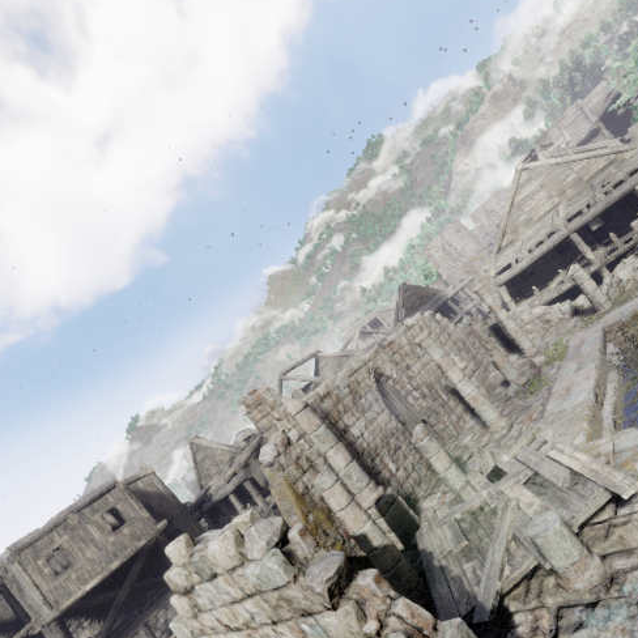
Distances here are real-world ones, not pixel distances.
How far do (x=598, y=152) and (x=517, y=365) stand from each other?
38.1 feet

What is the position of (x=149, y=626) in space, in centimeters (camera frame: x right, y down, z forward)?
(-758, 1388, 1810)

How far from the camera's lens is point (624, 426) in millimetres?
9098

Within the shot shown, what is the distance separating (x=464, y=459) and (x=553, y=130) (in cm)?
3873

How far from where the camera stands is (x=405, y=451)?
13.9 meters

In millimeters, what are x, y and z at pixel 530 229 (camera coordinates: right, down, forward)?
(12073, -4997, 23834)

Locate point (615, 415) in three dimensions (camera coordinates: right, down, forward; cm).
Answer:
(721, 237, 977)

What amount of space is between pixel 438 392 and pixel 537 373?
12.7 ft

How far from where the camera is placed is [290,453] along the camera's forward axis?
1129 cm

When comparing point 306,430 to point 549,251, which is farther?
point 549,251

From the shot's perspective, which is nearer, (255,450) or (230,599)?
(230,599)

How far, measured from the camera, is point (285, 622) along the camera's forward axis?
4.79m

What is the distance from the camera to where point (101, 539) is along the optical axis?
17.4m

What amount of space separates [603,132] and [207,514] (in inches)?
1638

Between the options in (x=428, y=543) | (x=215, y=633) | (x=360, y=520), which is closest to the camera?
(x=215, y=633)

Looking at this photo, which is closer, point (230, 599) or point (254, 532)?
point (254, 532)

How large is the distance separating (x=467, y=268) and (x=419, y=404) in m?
43.5

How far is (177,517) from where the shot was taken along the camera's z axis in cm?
2154

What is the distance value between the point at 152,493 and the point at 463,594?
19.0m

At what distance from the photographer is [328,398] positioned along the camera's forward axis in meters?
13.3

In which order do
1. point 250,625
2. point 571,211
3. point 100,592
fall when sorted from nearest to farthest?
point 250,625 < point 100,592 < point 571,211

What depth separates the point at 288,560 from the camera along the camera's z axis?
15.2ft

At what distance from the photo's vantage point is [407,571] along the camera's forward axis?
26.5ft
